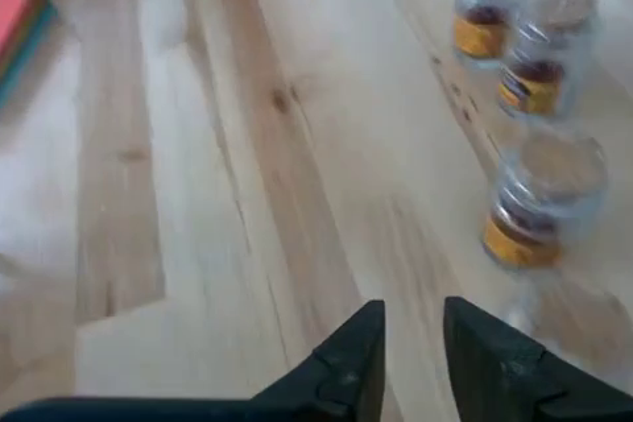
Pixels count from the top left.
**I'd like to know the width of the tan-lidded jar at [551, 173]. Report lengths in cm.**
roughly 3.6 centimeters

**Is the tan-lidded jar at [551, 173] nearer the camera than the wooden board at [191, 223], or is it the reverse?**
the tan-lidded jar

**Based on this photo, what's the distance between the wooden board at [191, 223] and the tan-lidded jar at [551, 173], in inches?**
roughly 6.8 inches

